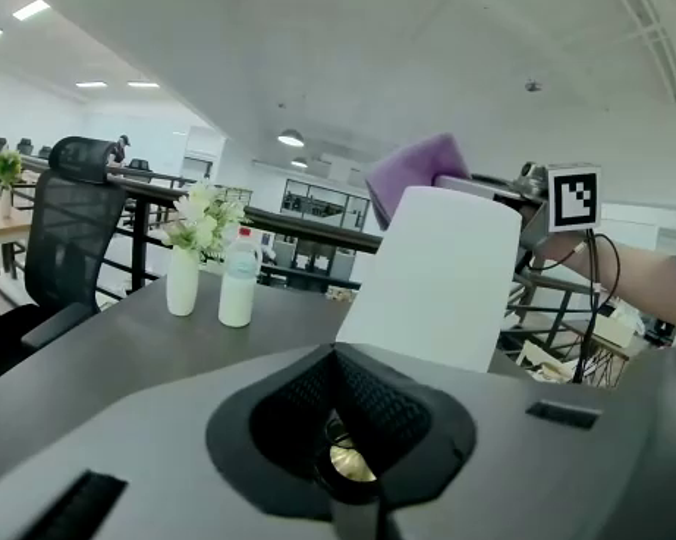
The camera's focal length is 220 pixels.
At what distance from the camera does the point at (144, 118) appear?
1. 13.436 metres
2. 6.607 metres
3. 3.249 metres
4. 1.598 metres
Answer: 3.
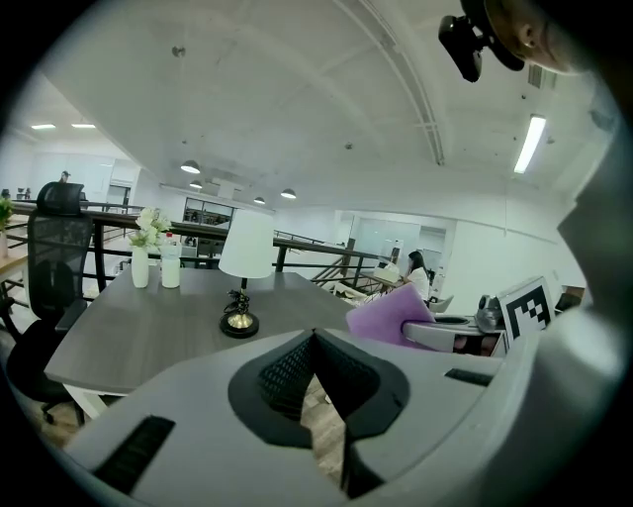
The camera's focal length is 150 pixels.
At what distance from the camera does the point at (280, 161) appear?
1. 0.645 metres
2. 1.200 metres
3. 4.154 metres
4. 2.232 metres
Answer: 3.
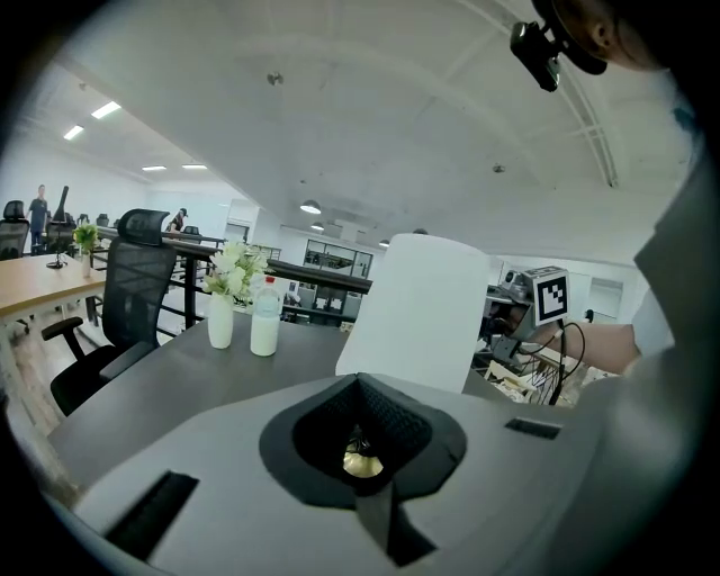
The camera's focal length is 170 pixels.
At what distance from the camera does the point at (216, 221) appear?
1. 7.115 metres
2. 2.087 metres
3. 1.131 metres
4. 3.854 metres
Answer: 4.
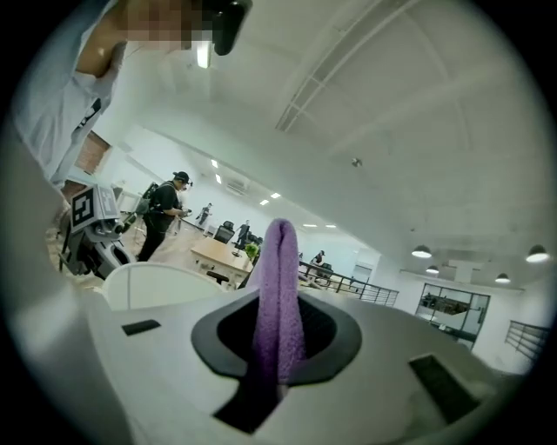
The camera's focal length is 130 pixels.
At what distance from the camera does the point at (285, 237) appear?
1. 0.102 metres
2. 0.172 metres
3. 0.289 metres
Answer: 1.
